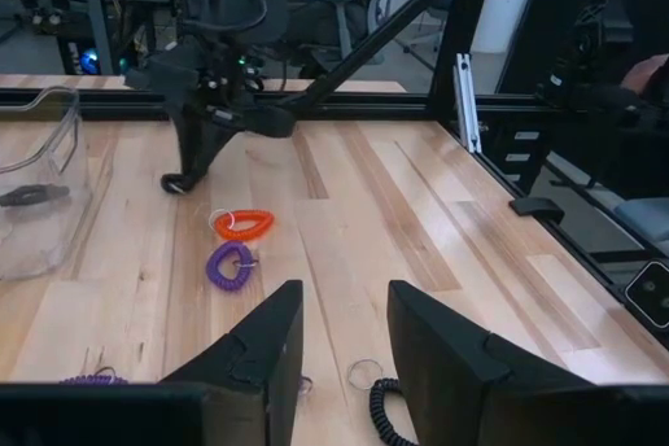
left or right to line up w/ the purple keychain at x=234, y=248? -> left
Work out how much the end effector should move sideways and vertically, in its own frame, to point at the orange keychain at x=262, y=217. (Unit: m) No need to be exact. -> 0.06 to the left, 0.08 down
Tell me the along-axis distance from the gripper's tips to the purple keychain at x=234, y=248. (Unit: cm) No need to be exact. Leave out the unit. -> 27
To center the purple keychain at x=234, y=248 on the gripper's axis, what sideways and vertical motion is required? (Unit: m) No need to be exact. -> 0.08 to the left, 0.10 down
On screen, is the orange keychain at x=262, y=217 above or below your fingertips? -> above
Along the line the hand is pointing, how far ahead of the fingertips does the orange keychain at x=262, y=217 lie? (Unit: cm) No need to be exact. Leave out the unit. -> 32
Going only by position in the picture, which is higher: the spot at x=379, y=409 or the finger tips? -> the finger tips
